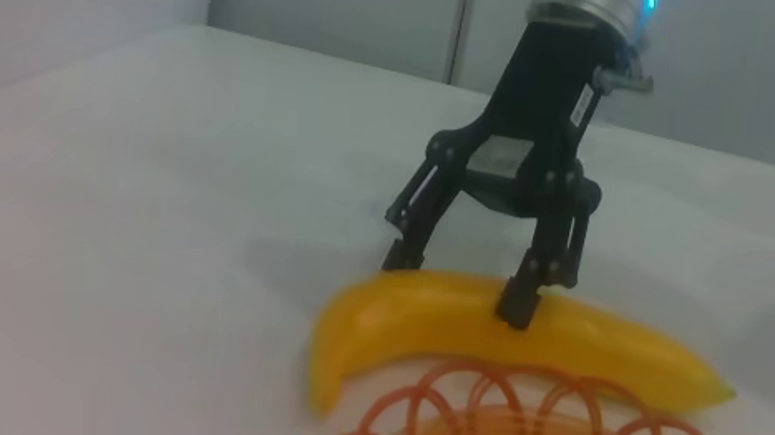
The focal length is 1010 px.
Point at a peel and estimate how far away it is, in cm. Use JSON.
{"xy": [535, 337], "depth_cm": 46.5}
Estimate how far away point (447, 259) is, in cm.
58.4
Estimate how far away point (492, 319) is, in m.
0.465
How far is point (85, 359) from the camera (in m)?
0.440
